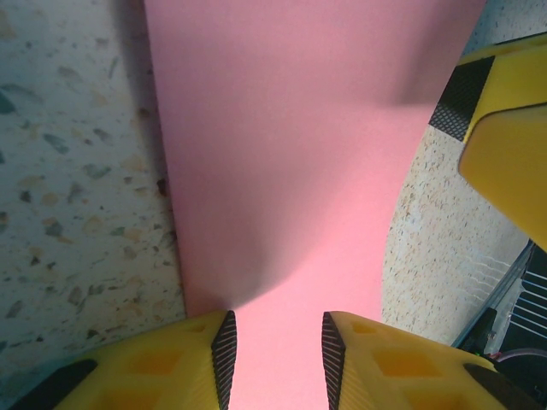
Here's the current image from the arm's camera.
the pink sheet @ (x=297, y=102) offset from gripper (L/R):
0.004 meters right
end effector advance needed to reach the pink sheet:
0.021 meters
